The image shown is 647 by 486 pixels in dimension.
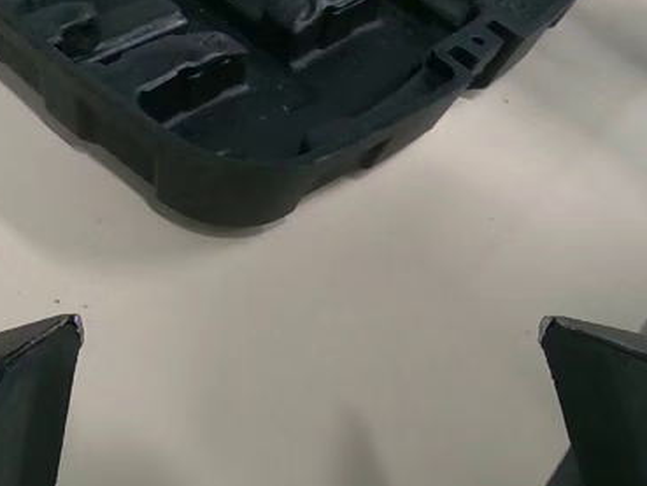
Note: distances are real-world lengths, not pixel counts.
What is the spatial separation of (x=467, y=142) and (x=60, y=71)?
13.6 cm

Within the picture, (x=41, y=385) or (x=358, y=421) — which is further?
(x=358, y=421)

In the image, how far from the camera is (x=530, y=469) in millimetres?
170

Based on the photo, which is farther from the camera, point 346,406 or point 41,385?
point 346,406

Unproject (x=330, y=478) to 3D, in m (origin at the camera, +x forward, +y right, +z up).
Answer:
(0.151, 0.001, -0.052)

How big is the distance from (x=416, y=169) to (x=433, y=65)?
37 mm

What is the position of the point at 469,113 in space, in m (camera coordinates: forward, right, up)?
(0.257, 0.051, 0.045)

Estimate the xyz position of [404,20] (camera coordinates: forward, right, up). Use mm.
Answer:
(270, 29, 82)

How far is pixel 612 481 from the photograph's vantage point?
0.087 meters

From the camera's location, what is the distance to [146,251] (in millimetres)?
171

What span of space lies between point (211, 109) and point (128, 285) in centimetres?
6.7

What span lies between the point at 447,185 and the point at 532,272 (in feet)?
0.125

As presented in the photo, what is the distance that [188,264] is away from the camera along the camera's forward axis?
0.570 ft

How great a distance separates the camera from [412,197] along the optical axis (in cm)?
21.9

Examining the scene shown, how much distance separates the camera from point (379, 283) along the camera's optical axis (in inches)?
7.57

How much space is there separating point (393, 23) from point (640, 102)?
4.45 inches

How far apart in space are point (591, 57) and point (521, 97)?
6.0cm

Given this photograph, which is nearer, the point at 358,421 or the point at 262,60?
the point at 358,421

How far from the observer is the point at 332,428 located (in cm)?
15.9

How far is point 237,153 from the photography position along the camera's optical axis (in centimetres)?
19.6

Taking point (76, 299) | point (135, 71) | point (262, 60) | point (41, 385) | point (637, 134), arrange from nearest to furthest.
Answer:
point (41, 385) < point (76, 299) < point (135, 71) < point (262, 60) < point (637, 134)

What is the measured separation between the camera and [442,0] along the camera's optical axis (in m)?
0.269

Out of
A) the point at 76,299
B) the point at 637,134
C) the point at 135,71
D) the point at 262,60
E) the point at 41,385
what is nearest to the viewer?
the point at 41,385
